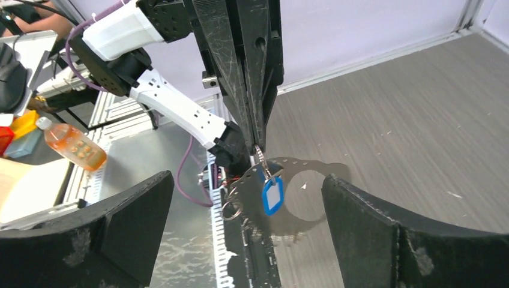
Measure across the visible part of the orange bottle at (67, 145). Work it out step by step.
Actual size ≈ 7.8 cm
Edge pixels: (61, 154), (78, 130)
Apparent size = √((78 - 61)² + (154 - 130)²) = 29 px
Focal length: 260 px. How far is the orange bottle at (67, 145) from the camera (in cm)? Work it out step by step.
Distance from the camera = focal length × actual size / apparent size = 260 × 7.8 / 29 = 69.9 cm
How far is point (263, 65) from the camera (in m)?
0.193
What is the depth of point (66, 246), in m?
0.064
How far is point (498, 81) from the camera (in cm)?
62.1
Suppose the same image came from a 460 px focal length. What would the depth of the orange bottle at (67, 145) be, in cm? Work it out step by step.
Distance from the camera = focal length × actual size / apparent size = 460 × 7.8 / 29 = 123.7 cm
